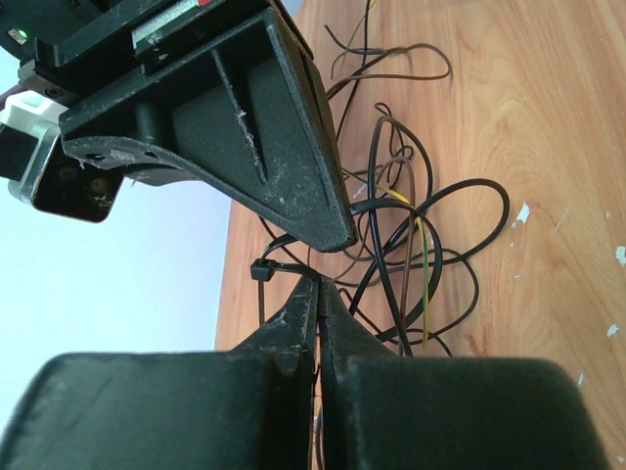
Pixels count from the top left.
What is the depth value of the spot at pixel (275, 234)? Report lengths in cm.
~45.3cm
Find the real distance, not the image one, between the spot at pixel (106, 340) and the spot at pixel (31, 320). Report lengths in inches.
~3.9in
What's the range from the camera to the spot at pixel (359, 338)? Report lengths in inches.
~3.4in
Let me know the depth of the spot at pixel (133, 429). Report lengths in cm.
~3.1cm
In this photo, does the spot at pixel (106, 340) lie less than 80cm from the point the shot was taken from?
yes
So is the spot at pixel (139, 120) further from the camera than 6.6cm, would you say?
yes
